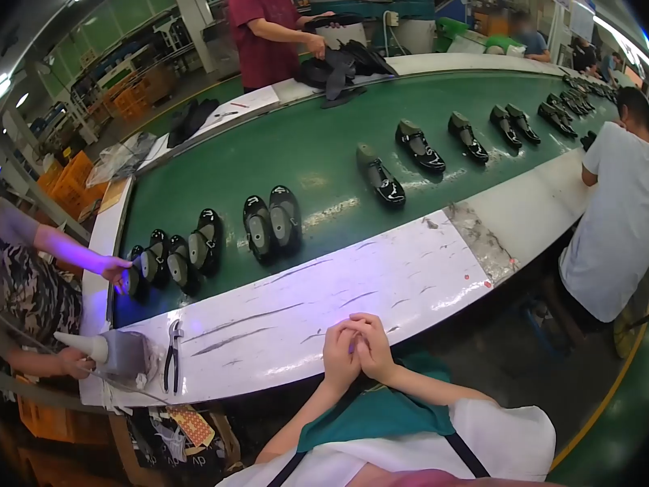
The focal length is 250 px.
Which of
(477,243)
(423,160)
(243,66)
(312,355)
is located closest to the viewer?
(312,355)

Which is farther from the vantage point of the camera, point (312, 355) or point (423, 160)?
point (423, 160)

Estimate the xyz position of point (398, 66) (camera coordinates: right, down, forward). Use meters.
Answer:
(0.430, -1.015, 1.117)

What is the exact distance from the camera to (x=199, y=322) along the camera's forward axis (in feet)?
1.75

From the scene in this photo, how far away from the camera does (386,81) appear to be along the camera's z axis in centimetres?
106.3

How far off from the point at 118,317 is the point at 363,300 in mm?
804

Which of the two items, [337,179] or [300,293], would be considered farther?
[337,179]

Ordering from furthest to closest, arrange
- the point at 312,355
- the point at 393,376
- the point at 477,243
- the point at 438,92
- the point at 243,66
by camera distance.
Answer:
the point at 243,66 → the point at 438,92 → the point at 477,243 → the point at 312,355 → the point at 393,376

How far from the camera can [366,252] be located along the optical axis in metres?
0.56

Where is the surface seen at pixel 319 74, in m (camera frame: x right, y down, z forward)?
(-0.023, -0.881, 1.078)

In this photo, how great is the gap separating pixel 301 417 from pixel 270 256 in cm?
41.6

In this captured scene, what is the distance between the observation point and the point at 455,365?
1045 mm

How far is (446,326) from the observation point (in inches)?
40.41

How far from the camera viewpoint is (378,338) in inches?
15.94

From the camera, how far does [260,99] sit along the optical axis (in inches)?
42.56

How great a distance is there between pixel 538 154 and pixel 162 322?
1.53 meters

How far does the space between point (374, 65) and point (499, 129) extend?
2.308 ft

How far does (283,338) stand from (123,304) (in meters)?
0.61

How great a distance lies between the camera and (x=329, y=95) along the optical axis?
3.384ft

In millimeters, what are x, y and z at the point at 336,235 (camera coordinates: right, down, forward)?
(33, -20, 669)

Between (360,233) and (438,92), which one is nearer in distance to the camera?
(360,233)

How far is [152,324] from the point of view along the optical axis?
1.808ft

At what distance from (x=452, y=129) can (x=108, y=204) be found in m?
1.65
